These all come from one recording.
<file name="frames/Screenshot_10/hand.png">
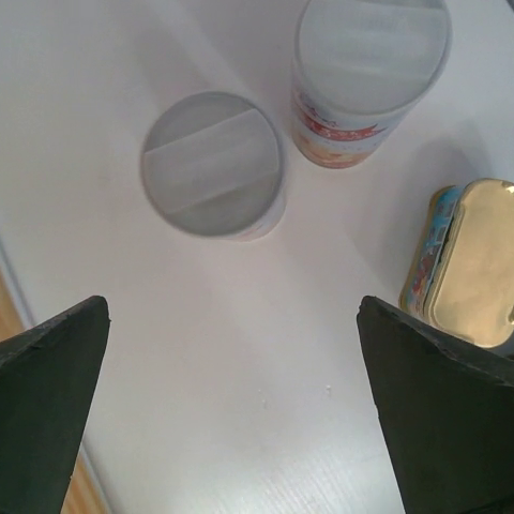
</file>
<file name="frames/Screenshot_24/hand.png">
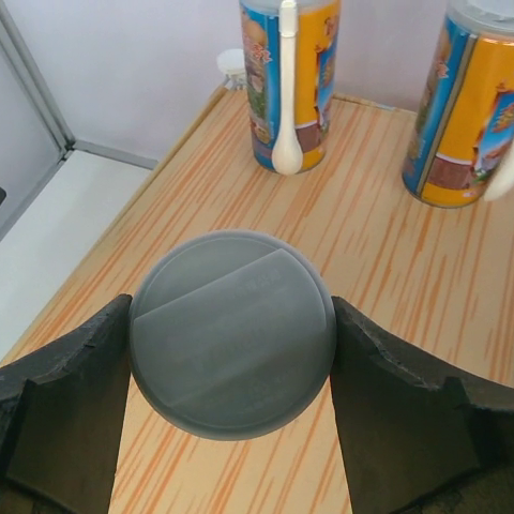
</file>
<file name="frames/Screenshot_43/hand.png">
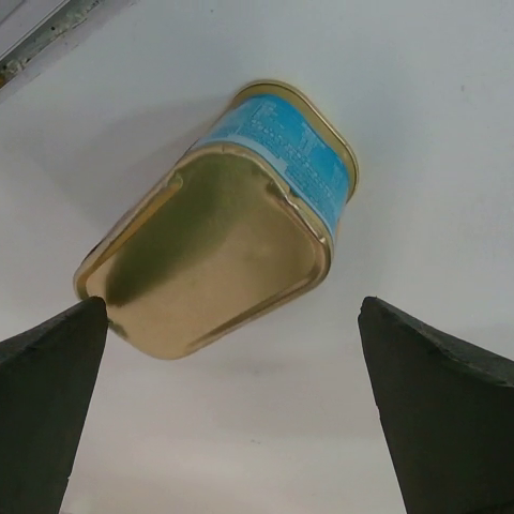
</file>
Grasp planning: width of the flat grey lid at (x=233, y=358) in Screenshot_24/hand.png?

6.2 cm.

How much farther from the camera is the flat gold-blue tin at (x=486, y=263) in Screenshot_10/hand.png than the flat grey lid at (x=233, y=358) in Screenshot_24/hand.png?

11.0 cm.

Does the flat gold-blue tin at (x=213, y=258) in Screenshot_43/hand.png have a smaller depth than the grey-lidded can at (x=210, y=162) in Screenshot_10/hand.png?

Yes.

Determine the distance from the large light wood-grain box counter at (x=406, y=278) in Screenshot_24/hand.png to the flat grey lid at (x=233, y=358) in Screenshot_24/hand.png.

20.3 cm.

